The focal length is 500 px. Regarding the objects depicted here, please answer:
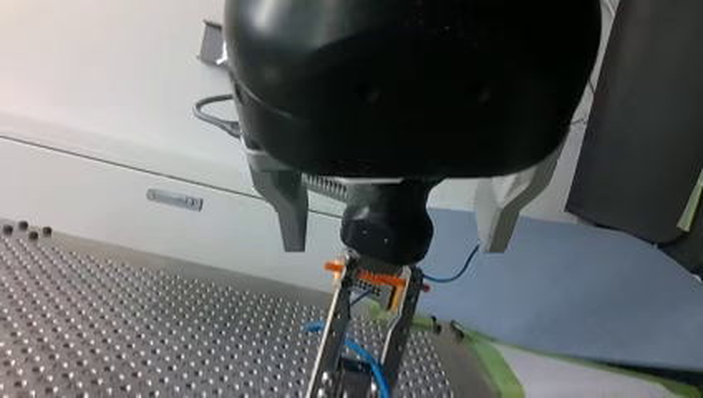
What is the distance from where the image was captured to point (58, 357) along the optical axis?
369 millimetres

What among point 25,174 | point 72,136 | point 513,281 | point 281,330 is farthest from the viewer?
point 72,136

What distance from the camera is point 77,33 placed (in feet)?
4.117

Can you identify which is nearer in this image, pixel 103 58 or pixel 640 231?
pixel 640 231

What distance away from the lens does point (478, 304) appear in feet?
2.544

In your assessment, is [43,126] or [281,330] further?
[43,126]

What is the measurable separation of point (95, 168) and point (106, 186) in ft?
0.144

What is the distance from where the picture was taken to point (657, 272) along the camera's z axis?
0.958 metres

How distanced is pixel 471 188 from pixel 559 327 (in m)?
0.613

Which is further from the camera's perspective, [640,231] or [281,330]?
[640,231]

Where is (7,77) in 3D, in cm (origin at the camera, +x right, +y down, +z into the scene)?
(-87.7, -34.5, 126.1)

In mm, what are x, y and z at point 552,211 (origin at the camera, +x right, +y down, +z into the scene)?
(520, -9, 1341)

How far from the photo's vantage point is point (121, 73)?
50.36 inches

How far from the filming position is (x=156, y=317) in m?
0.472

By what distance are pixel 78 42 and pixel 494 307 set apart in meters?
1.175

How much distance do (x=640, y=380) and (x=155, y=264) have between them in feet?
2.080

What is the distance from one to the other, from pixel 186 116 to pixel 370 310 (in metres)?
0.896

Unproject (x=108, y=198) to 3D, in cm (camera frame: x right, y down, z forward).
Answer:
(-52.7, -3.5, 107.3)

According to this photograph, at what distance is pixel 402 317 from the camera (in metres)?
0.187

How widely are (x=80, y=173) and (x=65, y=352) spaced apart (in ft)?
2.616

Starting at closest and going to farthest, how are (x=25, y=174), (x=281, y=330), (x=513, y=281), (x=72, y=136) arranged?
(x=281, y=330) → (x=513, y=281) → (x=25, y=174) → (x=72, y=136)

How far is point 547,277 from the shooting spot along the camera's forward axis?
88.4 cm

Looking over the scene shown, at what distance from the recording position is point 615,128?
119.3cm
